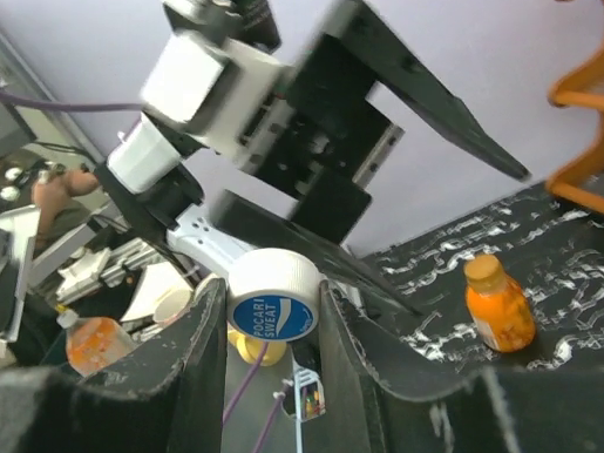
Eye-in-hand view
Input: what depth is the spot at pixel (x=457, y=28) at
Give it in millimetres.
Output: The spot at pixel (x=457, y=28) sits about 713 mm away.
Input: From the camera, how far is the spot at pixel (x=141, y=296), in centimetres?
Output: Somewhere near 115.1 cm.
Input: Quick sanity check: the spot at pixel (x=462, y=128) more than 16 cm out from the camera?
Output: Yes.
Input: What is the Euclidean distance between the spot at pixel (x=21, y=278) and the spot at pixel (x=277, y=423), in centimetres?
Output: Just about 39.4 cm.
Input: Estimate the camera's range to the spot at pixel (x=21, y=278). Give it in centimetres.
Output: Somewhere near 56.2 cm.
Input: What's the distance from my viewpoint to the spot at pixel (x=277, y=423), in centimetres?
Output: 65.0 cm from the camera.
